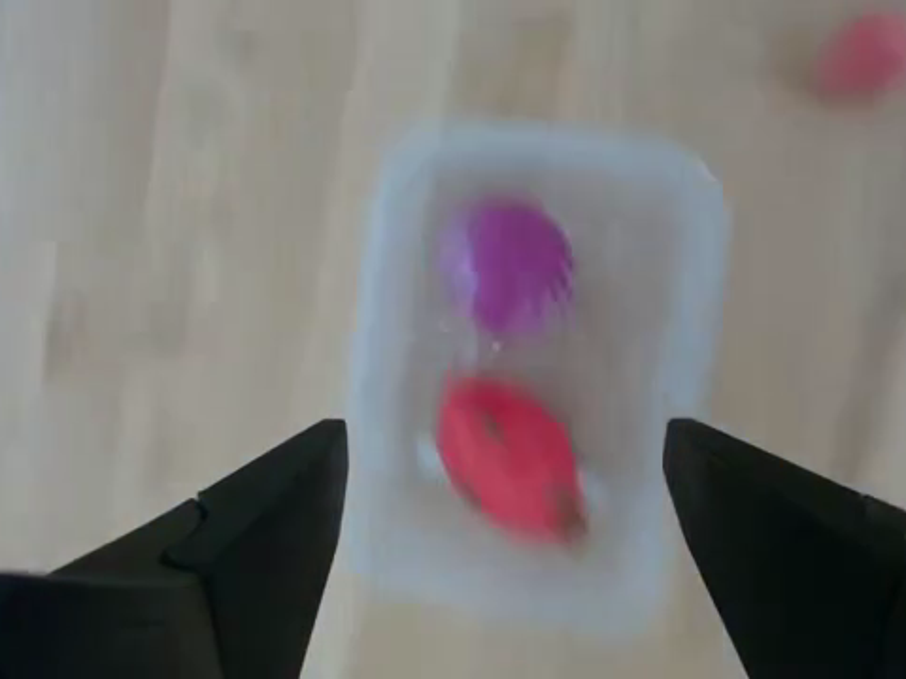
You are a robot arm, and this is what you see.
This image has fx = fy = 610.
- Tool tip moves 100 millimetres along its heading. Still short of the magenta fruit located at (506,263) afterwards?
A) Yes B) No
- A) Yes
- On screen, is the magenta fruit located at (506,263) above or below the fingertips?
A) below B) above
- B) above
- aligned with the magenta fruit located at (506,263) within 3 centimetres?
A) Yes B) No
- A) Yes
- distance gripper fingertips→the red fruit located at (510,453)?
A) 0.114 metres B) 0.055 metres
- A) 0.114 metres
